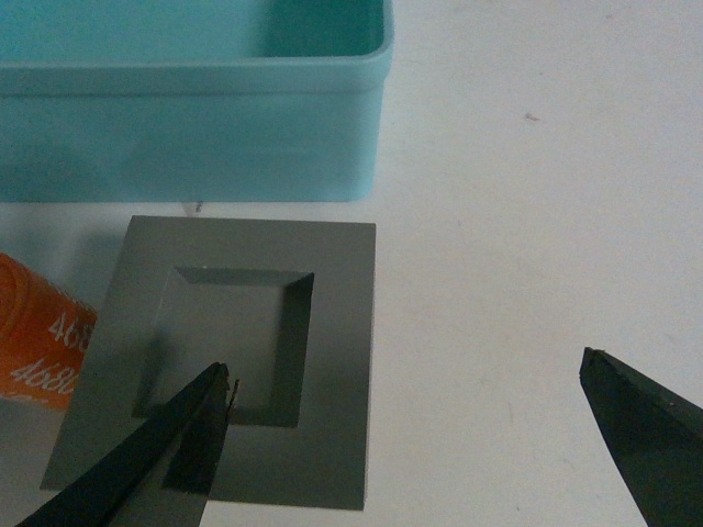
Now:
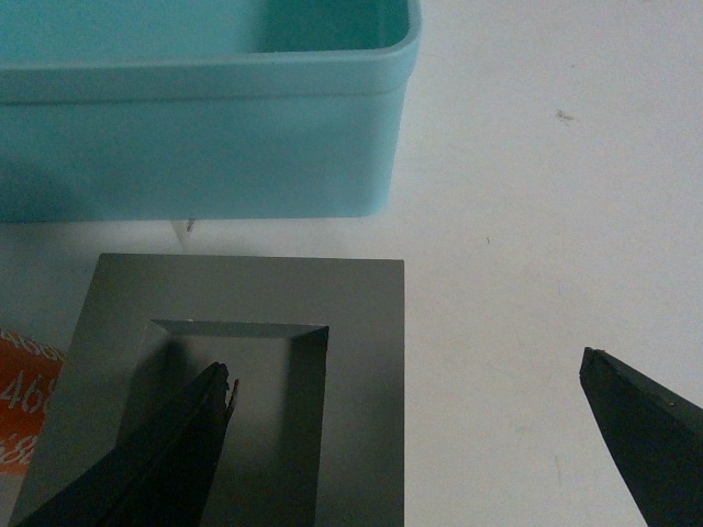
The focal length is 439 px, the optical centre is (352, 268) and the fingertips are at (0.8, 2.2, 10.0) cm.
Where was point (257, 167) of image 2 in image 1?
[256, 154]
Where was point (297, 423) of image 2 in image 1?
[286, 355]
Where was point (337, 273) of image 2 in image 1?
[320, 233]
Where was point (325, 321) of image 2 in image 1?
[311, 269]
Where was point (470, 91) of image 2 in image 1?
[448, 94]
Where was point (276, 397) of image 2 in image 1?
[270, 335]
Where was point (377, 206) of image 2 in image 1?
[362, 193]
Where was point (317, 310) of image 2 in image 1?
[305, 260]
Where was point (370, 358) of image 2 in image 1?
[346, 301]
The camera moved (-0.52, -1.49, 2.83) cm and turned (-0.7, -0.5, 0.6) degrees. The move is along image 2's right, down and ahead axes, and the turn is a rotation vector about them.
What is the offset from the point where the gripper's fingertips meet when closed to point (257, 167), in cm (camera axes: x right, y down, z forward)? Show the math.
In image 1: (256, 154)
Lens distortion: small
Without the rotation = (256, 154) rotated by (0.7, 0.5, -0.6) degrees = (258, 149)
Parallax in y = 149 - 167 = -18 px
Pixels from centre = 149 - 268 = -119 px
Depth = (focal length · move down - pixels from centre · move ahead) / parallax = (439 · (-1.49) - (-119) · 2.83) / (-18) = (-654.11 - (-336.77)) / (-18) = -317.34 / (-18) = 17.6 cm
Right of the camera = (x - centre x) · depth / focal length = (257 - 352) · 17.6 / 439 = -3.8 cm
Down from the camera = (y - centre y) · depth / focal length = (167 - 268) · 17.6 / 439 = -4.0 cm
From the fingertips = (right, down, depth) - fingertips = (-3.8, -4.0, 17.6) - (0.8, 2.2, 10.0) = (-4.6, -6.2, 7.6) cm
Between the fingers? no
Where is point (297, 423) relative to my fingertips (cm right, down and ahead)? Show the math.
In image 1: (286, 355)
Lens distortion: small
Without the rotation = (286, 355) rotated by (0.7, 0.5, -0.6) degrees = (291, 350)
Parallax in y = 350 - 423 = -73 px
Pixels from centre = 350 - 268 = 82 px
Depth = (focal length · move down - pixels from centre · move ahead) / parallax = (439 · (-1.49) - 82 · 2.83) / (-73) = (-654.11 - 232.06) / (-73) = -886.17 / (-73) = 12.1 cm
Right of the camera = (x - centre x) · depth / focal length = (297 - 352) · 12.1 / 439 = -1.5 cm
Down from the camera = (y - centre y) · depth / focal length = (423 - 268) · 12.1 / 439 = 4.3 cm
From the fingertips = (right, down, depth) - fingertips = (-1.5, 4.3, 12.1) - (0.8, 2.2, 10.0) = (-2.3, 2.1, 2.1) cm
Between the fingers? no
